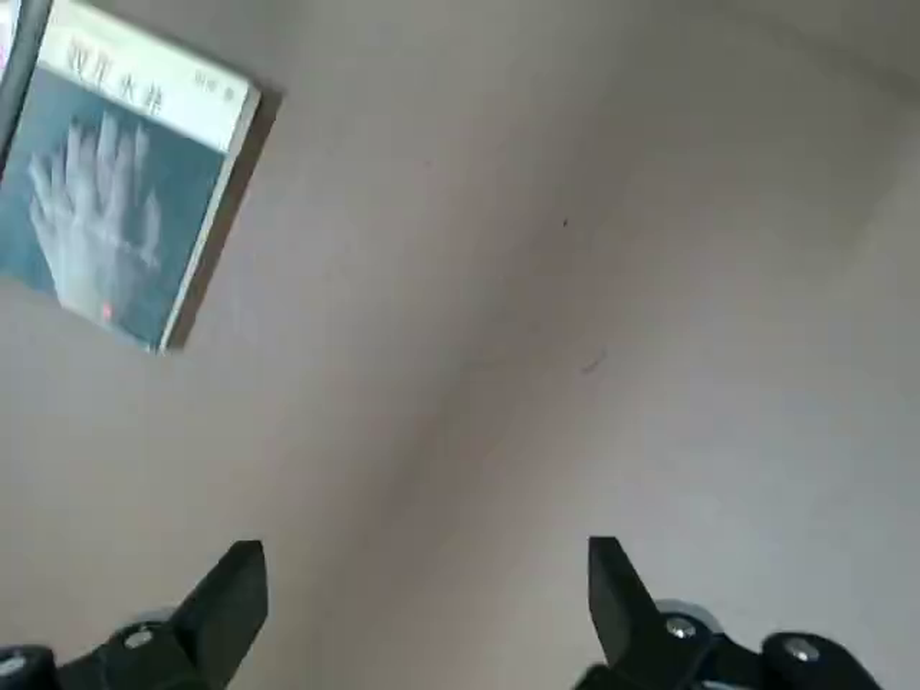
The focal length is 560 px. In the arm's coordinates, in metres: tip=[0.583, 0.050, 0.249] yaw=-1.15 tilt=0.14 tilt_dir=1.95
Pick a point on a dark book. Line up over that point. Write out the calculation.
Dark book: at (122, 200)
Going straight down, the gripper lands at: (499, 385)
Offset right in the picture ≈ -0.282 m
Offset up in the picture ≈ 0.138 m
Picture right, in the arm's axes = (cos(yaw), sin(yaw)) = (cos(-1.15), sin(-1.15)) = (0.408, -0.913)
Picture up, in the arm's axes = (-sin(yaw), cos(yaw)) = (0.913, 0.408)
Move = offset right × picture right + offset up × picture up = -0.282 × (0.408, -0.913) + 0.138 × (0.913, 0.408) = (0.011, 0.314) m
Target = tip + move = (0.583, 0.050) + (0.011, 0.314) = (0.594, 0.364) m
Distance to move = √(0.011² + 0.314²) = 0.314 m
Lined up to begin with (within 0.02 m)? 0.314 ≥ 0.02, so no
